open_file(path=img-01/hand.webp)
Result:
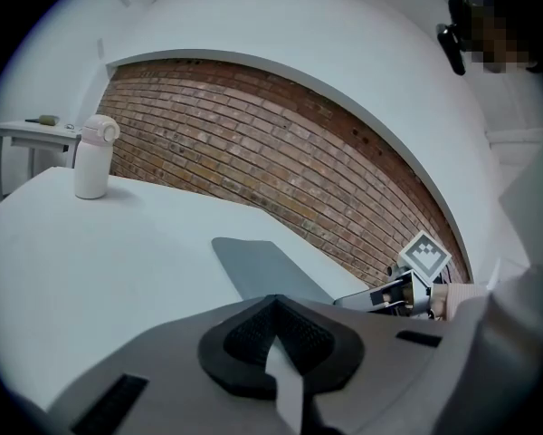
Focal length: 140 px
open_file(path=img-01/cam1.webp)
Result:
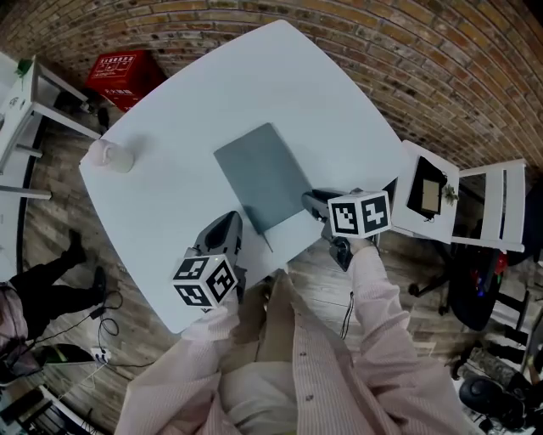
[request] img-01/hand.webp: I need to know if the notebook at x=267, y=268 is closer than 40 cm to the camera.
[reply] Yep.
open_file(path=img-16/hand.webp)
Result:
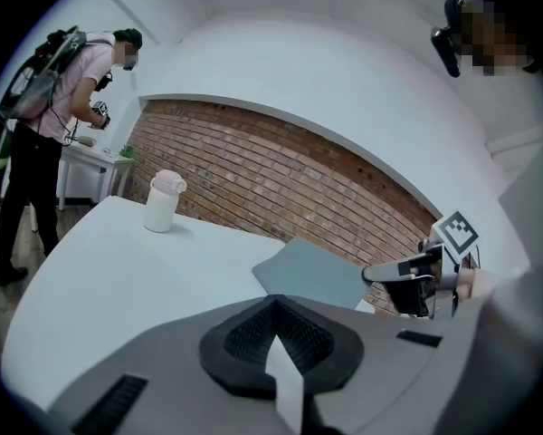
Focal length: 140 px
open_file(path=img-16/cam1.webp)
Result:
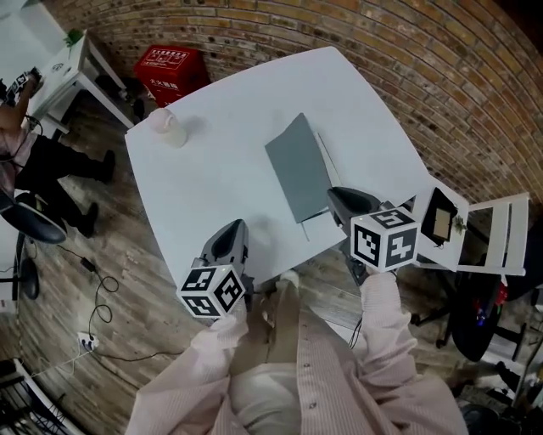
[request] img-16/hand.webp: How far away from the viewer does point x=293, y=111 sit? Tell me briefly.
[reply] The camera is separated from point x=293, y=111 by 66.6 cm.
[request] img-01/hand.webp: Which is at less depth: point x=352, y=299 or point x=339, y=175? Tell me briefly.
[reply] Between point x=339, y=175 and point x=352, y=299, the nearer to the camera turns out to be point x=352, y=299.
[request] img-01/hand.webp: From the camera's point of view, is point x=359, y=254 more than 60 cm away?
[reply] Yep.
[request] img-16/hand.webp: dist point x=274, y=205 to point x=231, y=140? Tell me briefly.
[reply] The distance from point x=274, y=205 to point x=231, y=140 is 54.3 cm.
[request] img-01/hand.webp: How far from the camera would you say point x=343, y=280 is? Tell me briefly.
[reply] The distance between the lens and point x=343, y=280 is 34.5 cm.
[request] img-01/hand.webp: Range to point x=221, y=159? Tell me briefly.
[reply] The camera is separated from point x=221, y=159 by 67.0 cm.
